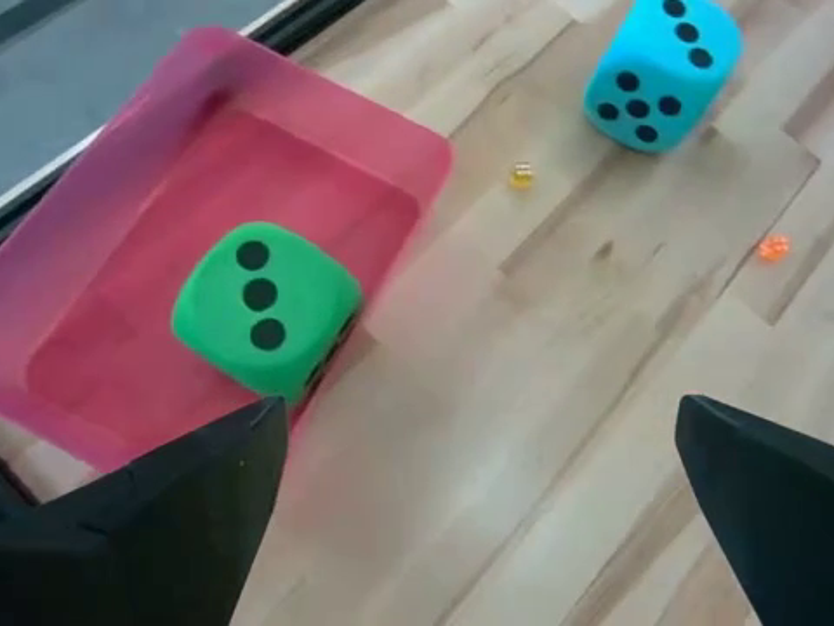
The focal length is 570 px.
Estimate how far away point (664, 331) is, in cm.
39.6
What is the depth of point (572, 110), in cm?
44.5
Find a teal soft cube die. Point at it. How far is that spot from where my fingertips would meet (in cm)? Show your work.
Where the fingertips would meet: pixel (487, 416), depth ≈ 11.0 cm
Teal soft cube die: pixel (659, 70), depth ≈ 36.9 cm
Forward = object depth − fingertip depth = 36.9 − 11.0 = 25.9 cm
Right of the fingertips ≈ 13.8 cm
Down from the fingertips ≈ -18.3 cm
Straight-line distance = √(forward² + right² + down²) = √(25.9² + 13.8² + (-18.3)²) = 34.6 cm
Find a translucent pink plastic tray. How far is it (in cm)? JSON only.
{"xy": [134, 228], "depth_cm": 37.4}
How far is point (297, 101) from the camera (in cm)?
37.6
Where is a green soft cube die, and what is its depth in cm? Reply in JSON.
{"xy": [263, 310], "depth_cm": 28.4}
